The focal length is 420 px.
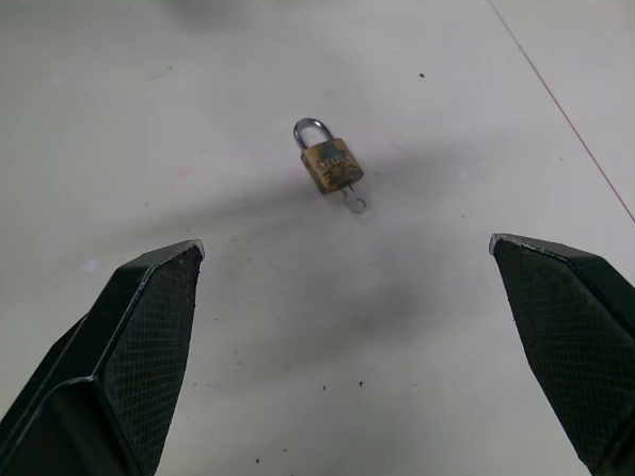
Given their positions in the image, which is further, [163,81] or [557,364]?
[163,81]

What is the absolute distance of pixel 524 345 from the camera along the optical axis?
0.091 meters

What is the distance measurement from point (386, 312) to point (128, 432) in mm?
130

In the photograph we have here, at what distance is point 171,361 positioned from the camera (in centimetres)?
7.9

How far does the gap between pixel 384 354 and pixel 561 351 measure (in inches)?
3.78

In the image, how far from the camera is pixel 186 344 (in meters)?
0.088

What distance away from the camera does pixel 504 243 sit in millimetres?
96

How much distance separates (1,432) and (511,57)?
31.3 cm

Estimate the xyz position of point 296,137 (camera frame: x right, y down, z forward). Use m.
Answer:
(-0.011, -0.051, 0.213)

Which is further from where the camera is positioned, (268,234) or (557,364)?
(268,234)

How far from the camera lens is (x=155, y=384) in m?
0.071

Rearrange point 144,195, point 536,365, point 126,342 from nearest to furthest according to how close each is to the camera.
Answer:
point 126,342 → point 536,365 → point 144,195

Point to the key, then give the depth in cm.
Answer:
(354, 201), 20.5 cm

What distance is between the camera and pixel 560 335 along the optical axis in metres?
0.077

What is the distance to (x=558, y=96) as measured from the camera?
0.882ft

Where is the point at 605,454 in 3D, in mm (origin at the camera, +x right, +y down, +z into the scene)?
(45, 34, 67)

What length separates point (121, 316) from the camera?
6.4cm

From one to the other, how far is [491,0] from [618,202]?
162mm
